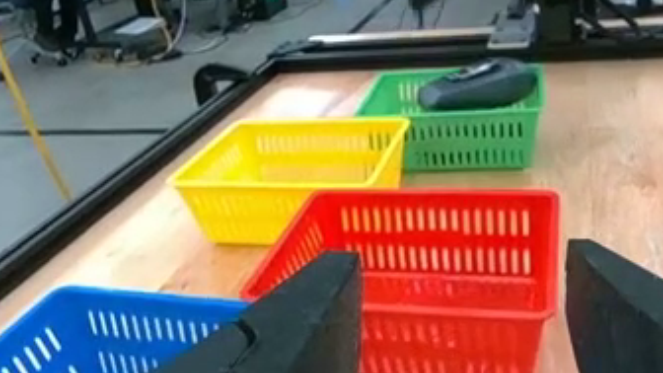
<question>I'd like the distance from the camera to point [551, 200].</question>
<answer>34.3 centimetres.</answer>
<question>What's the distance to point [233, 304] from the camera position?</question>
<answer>31.5 centimetres.</answer>
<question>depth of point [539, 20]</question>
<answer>71.6 centimetres.</answer>
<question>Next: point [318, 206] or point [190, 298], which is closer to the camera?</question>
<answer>Point [190, 298].</answer>
